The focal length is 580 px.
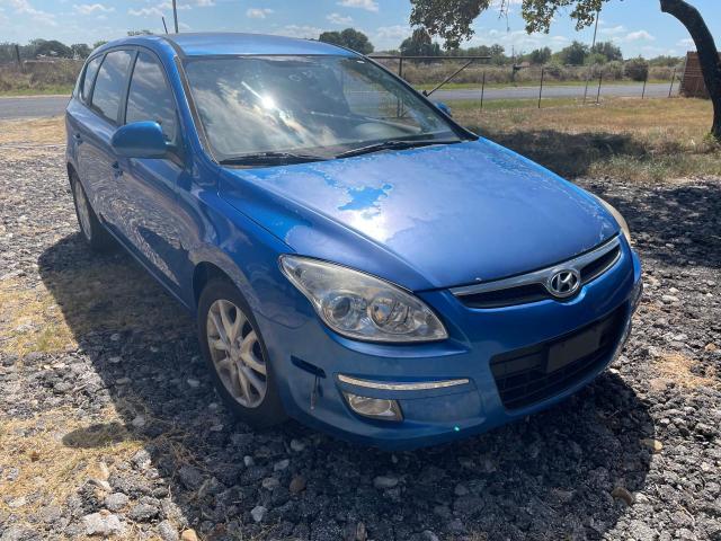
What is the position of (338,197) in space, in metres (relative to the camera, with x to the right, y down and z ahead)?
(-0.09, -0.31, 2.51)

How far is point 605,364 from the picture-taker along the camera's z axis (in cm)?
257

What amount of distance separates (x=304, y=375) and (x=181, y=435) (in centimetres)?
93

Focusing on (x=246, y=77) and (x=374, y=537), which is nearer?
(x=374, y=537)

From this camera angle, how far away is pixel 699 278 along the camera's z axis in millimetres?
4359

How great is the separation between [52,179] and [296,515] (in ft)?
24.3

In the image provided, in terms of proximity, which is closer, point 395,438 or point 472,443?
point 395,438

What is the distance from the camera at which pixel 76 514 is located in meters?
2.32

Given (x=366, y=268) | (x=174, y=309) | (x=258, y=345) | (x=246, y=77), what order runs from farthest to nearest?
1. (x=174, y=309)
2. (x=246, y=77)
3. (x=258, y=345)
4. (x=366, y=268)

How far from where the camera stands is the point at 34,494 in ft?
7.98

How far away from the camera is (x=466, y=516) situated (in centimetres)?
230

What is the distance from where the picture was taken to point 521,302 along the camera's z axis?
2.17m

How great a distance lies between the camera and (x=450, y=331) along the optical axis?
208cm

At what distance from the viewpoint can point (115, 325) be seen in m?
3.88

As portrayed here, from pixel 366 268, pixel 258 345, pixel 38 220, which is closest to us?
pixel 366 268

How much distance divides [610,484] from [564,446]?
26cm

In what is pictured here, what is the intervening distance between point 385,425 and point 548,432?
1.03 meters

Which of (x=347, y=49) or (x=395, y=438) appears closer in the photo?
(x=395, y=438)

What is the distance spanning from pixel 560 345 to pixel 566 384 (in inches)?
9.7

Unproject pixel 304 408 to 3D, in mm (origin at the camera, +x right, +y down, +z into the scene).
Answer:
(-220, 544, 2291)

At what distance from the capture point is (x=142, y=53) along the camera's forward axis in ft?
12.3

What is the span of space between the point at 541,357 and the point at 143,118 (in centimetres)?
276

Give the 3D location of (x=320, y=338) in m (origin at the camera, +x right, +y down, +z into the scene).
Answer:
(-0.15, 0.25, 2.12)
